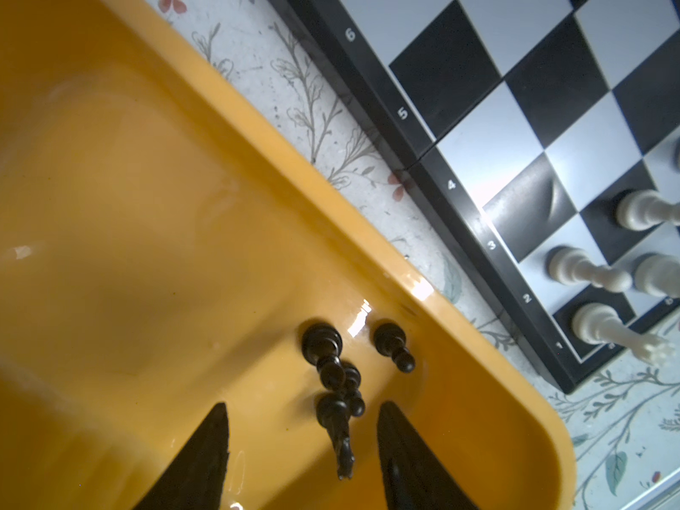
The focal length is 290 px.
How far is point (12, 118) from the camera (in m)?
0.105
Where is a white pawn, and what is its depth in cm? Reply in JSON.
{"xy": [573, 270], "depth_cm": 12.0}
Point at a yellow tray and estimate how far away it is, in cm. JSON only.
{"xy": [125, 241], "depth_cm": 12.3}
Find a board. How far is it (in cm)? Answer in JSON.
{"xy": [528, 109], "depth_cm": 11.2}
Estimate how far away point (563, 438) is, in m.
0.086
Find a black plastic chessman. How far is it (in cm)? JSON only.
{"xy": [389, 335], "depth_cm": 13.7}
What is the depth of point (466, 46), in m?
0.105
